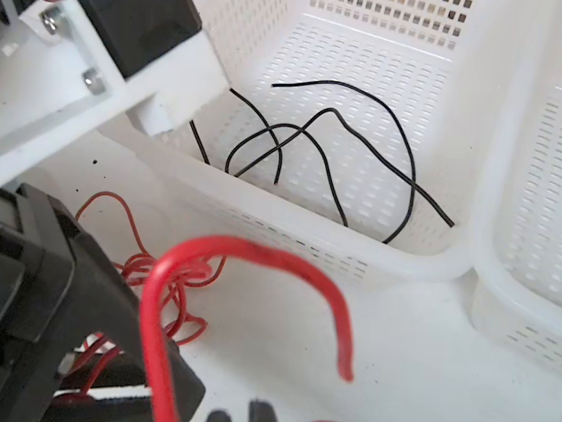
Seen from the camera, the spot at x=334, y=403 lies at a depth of 31.9 centimeters.
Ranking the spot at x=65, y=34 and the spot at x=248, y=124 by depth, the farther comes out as the spot at x=248, y=124.
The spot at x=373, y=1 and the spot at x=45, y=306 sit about 47.4 centimeters from each other.
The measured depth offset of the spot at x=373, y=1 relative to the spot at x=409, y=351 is 15.8 centimeters.
